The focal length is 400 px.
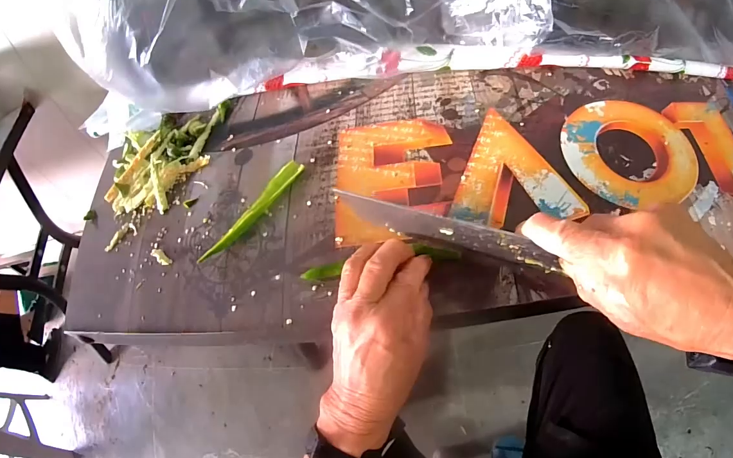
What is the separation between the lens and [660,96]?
341 mm

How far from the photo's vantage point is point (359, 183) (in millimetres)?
368

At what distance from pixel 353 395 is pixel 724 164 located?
0.43m

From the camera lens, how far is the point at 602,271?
16.3 cm

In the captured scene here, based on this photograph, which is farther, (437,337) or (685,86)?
(437,337)

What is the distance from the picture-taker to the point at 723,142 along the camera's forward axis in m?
0.29

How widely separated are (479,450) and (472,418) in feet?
0.28

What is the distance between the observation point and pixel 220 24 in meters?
0.45

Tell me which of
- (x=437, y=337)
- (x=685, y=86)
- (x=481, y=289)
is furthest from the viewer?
(x=437, y=337)

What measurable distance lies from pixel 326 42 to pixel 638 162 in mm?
345

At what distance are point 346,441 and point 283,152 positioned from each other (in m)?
0.29

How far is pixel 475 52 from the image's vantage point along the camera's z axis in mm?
386

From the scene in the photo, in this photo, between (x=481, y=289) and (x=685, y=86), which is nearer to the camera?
(x=481, y=289)

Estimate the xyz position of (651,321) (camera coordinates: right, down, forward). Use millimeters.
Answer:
(136, 47, 152)

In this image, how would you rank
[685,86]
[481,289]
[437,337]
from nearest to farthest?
1. [481,289]
2. [685,86]
3. [437,337]

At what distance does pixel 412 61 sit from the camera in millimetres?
403

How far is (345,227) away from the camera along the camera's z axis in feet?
1.15

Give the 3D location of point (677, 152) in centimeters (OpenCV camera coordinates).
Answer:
(31.2, -8.1, 30.6)

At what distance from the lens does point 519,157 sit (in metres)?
0.34

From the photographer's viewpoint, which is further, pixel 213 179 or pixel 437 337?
pixel 437 337

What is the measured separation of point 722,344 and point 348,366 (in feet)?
0.77

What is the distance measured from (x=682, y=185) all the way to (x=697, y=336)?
0.23 metres

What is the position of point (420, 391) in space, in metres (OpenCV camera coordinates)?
(0.122, 0.402, 0.916)
